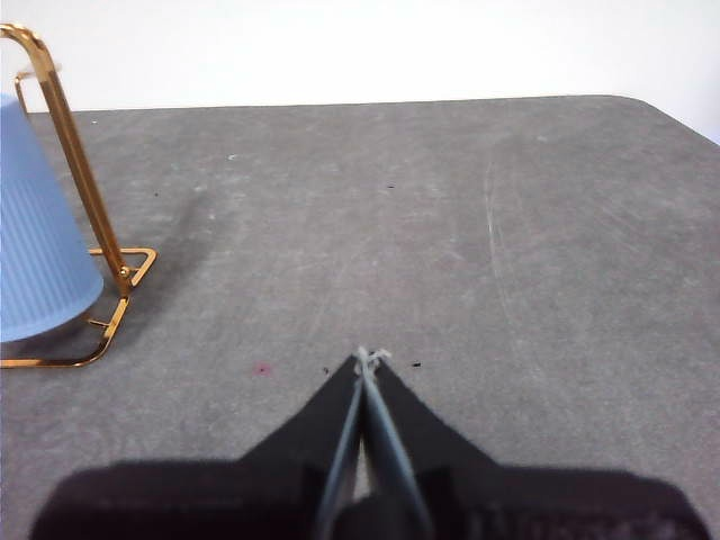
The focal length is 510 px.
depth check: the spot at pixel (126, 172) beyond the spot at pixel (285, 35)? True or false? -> false
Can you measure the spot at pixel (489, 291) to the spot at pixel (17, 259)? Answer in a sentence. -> The segment joining the spot at pixel (489, 291) and the spot at pixel (17, 259) has a length of 27.3 cm.
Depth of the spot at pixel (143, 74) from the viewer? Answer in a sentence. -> The spot at pixel (143, 74) lies at roughly 68.4 cm from the camera.
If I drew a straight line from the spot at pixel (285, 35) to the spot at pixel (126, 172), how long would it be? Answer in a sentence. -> The distance from the spot at pixel (285, 35) to the spot at pixel (126, 172) is 28.9 cm.
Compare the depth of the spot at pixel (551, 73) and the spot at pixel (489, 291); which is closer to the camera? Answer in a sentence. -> Between the spot at pixel (551, 73) and the spot at pixel (489, 291), the one closer to the camera is the spot at pixel (489, 291).
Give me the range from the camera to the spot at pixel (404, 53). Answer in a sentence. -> The z-distance from the camera to the spot at pixel (404, 53) is 68.6 cm.
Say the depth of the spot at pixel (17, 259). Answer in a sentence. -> Looking through the camera, the spot at pixel (17, 259) is about 24.4 cm away.
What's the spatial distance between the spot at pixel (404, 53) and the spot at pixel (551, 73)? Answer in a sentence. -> Measured in 3D, the distance from the spot at pixel (404, 53) to the spot at pixel (551, 73) is 20.8 cm.
